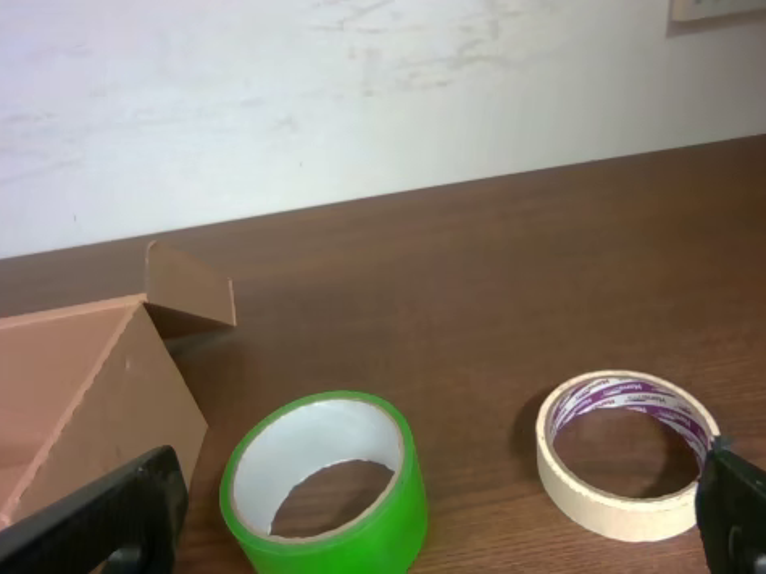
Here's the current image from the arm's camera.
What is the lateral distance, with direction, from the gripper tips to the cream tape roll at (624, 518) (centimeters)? Right by 8.1 cm
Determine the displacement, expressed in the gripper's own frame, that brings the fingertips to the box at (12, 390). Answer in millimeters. Left by 246 mm / down by 108 mm / forward by 170 mm
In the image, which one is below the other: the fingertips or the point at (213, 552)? The point at (213, 552)
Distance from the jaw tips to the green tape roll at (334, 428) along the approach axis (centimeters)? 15.0 cm
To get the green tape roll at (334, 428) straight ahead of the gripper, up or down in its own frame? Down
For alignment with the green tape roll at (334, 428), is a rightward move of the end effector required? Nope
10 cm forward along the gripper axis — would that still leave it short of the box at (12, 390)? Yep
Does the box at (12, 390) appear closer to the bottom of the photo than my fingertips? Nope
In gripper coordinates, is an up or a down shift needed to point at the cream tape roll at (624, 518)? Down
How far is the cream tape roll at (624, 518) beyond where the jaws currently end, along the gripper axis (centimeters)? 9.6 cm
